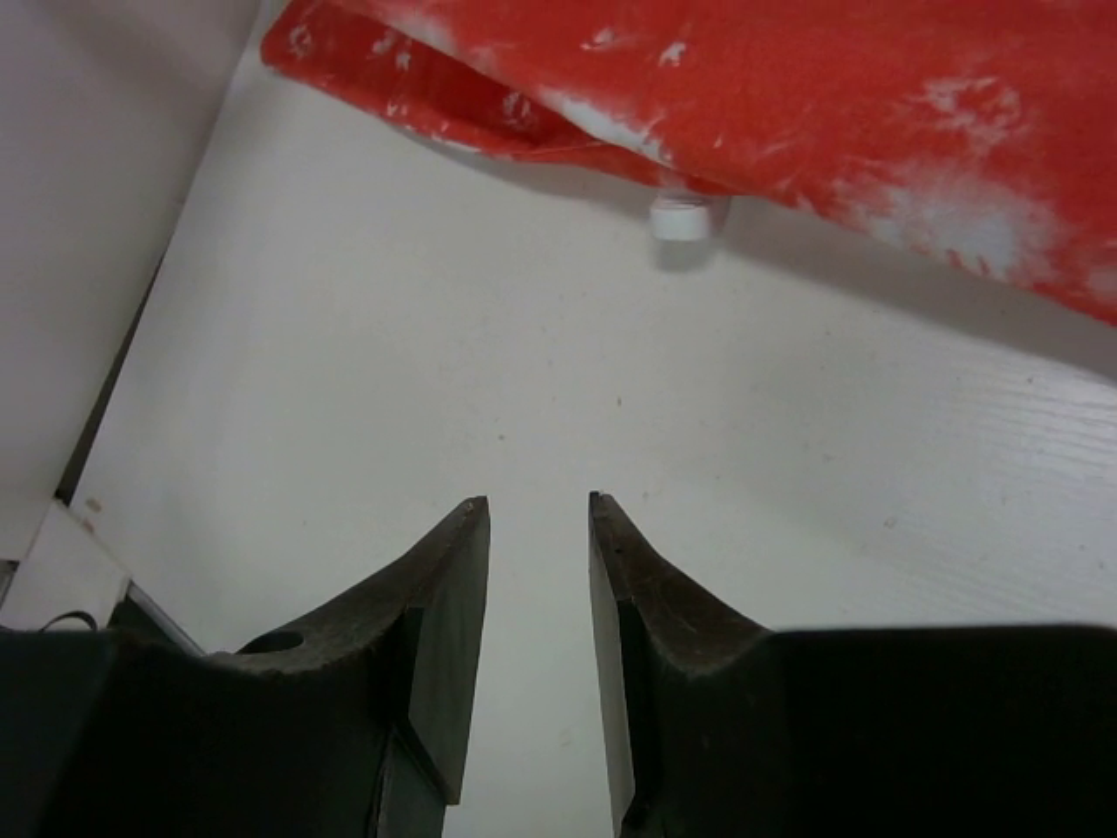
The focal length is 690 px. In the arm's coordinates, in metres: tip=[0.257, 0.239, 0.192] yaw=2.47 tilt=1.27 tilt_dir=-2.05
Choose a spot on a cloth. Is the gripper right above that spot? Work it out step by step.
Cloth: pixel (945, 130)
Spot straight below the gripper: (767, 582)
Offset right in the image ≈ 0.094 m
Offset up in the image ≈ 0.129 m
Image right, in the arm's axes = (cos(yaw), sin(yaw)) = (cos(2.47), sin(2.47)) = (-0.783, 0.622)
Image up, in the arm's axes = (-sin(yaw), cos(yaw)) = (-0.622, -0.783)
Move = offset right × image right + offset up × image up = 0.094 × (-0.783, 0.622) + 0.129 × (-0.622, -0.783) = (-0.154, -0.043) m
Goal = tip + move = (0.257, 0.239) + (-0.154, -0.043) = (0.103, 0.196) m
Length of the move = √((-0.154)² + (-0.043)²) = 0.160 m
Lined up (within 0.02 m)? 0.160 ≥ 0.02, so no
